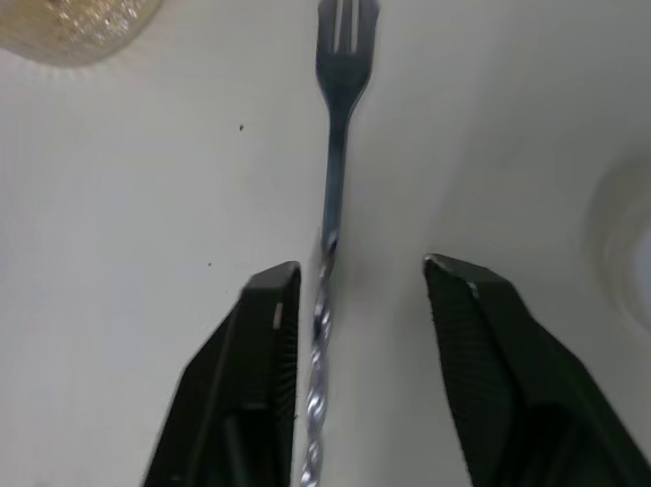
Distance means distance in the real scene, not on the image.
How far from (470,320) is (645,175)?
2.71 inches

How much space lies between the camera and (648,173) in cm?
10.6

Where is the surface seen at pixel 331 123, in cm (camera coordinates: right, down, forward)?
(0.1, -3.2, 11.9)

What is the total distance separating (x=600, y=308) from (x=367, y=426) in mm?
64

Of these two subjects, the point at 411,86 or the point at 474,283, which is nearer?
the point at 474,283

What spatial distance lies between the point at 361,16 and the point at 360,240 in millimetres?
60

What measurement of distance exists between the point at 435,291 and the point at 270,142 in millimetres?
60

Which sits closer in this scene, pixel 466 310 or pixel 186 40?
pixel 466 310

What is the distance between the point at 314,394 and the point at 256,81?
87 mm

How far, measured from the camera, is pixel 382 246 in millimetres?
116

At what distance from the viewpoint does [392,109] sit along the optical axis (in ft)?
0.382

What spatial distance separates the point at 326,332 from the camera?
118mm

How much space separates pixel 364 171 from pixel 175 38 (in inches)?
2.76

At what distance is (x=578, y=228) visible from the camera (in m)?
0.108

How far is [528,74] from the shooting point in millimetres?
111

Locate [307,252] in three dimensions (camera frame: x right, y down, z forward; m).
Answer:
(-0.005, 0.002, 0.120)

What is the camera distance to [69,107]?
137 millimetres

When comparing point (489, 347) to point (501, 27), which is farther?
point (501, 27)

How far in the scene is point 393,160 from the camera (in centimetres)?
11.6

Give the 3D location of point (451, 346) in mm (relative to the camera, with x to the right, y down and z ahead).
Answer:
(24, 19, 83)

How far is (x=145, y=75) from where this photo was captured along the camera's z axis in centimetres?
13.2
